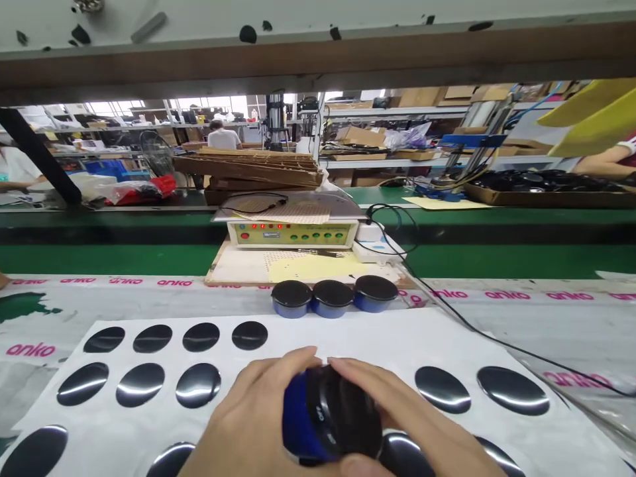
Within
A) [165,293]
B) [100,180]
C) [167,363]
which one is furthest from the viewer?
[100,180]

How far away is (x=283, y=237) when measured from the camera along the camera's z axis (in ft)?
1.407

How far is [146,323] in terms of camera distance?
0.263 m

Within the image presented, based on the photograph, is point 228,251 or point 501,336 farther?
point 228,251

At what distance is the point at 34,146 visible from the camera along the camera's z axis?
43.7cm

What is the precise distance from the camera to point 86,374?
0.194 m

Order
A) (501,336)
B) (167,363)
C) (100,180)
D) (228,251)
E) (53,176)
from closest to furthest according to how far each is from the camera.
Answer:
(167,363)
(501,336)
(228,251)
(53,176)
(100,180)

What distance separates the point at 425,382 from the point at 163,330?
1.121ft

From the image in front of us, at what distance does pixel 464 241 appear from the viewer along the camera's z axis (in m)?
1.125

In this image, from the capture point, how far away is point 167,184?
771mm

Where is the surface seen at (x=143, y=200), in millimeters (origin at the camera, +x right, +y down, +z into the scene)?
(-699, -204, 695)

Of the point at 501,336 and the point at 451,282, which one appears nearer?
the point at 501,336

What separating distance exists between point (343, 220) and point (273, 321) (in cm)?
26.2

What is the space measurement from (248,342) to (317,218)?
0.937 ft

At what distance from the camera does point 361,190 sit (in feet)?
8.076

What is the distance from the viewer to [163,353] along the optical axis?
235 mm

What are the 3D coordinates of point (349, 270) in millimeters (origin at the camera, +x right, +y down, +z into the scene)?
(54, 78, 418)

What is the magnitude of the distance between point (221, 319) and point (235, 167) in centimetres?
57.1

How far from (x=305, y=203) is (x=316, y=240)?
0.121m

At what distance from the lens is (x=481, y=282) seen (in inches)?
18.12

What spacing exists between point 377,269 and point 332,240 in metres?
0.110

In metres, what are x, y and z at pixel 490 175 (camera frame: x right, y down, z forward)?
(0.637, -0.322, 0.964)

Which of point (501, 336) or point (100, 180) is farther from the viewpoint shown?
point (100, 180)
